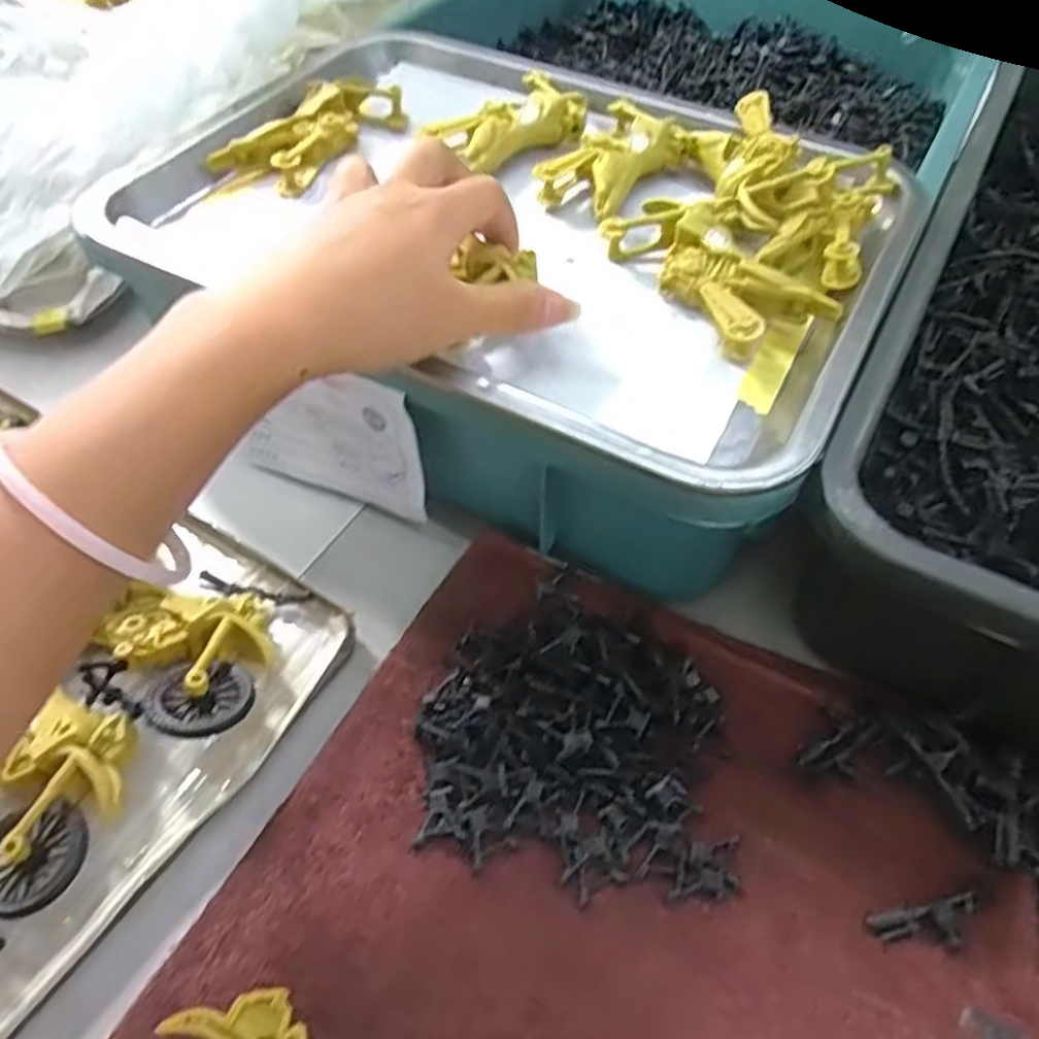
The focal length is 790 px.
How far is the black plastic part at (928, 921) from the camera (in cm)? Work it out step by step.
Edge pixels: (865, 929), (978, 900)
Actual span: about 4.0 cm
Span in pixels = sqrt((978 - 865)^2 + (929 - 900)^2) = 117 px
Distance from the camera = focal length * actual span / span in pixels = 790 * 4.0 / 117 = 27.0 cm
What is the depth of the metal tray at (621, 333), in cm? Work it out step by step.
Edge pixels: (85, 193), (832, 430)
Actual span: about 38.5 cm
Span in pixels = sqrt((832 - 85)^2 + (430 - 193)^2) = 784 px
Distance from the camera = focal length * actual span / span in pixels = 790 * 38.5 / 784 = 38.8 cm
